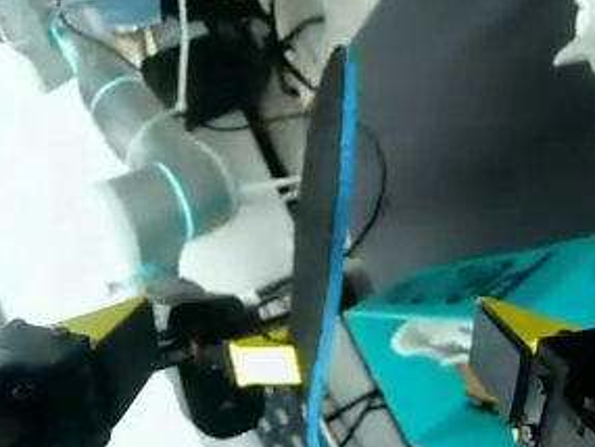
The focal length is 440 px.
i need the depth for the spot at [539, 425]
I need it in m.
Approx. 0.075 m.
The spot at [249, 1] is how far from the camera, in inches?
Approx. 96.3 in.
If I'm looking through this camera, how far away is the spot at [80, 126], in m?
Approx. 3.020 m.
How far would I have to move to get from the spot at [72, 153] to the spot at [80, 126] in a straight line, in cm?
Approx. 22.3 cm.
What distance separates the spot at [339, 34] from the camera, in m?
Approx. 1.997 m.
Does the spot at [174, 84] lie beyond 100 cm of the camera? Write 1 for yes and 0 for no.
1
